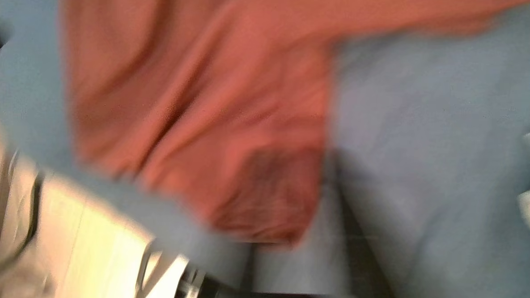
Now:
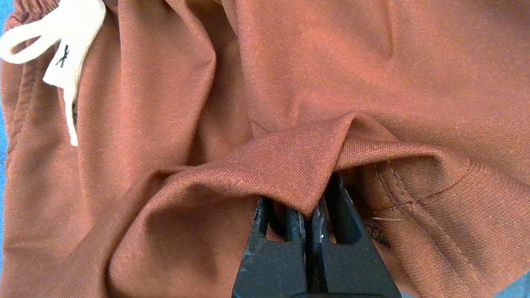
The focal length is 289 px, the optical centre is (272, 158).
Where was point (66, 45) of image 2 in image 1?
out of view
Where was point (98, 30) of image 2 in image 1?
out of view
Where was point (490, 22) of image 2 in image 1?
out of view
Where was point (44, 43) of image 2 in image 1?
out of view
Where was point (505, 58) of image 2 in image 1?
out of view
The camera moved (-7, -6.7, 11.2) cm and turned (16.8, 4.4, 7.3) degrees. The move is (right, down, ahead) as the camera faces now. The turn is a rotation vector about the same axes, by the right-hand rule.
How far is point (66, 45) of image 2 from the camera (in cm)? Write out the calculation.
In image 1: out of view, so can't triangulate
Depth by eye ≈ 15.5 cm
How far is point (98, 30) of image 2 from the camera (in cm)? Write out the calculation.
In image 1: out of view, so can't triangulate
Depth by eye ≈ 15.8 cm
